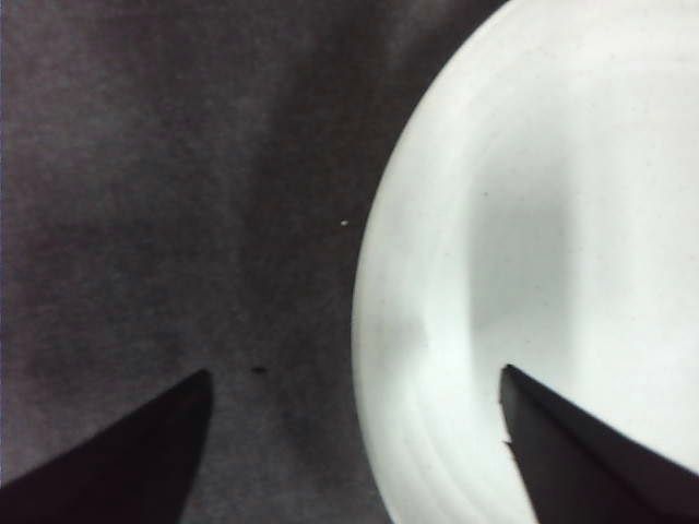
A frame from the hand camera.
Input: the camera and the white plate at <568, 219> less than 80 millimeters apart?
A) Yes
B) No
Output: B
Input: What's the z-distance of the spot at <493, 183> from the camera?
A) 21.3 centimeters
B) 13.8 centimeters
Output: B
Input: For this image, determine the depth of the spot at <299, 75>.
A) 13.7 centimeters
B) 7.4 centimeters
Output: A
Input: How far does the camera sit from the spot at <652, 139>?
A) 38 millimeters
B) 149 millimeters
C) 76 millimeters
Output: B
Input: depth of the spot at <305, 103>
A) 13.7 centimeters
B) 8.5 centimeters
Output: A
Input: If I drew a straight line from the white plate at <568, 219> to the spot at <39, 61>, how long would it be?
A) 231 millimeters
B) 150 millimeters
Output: B
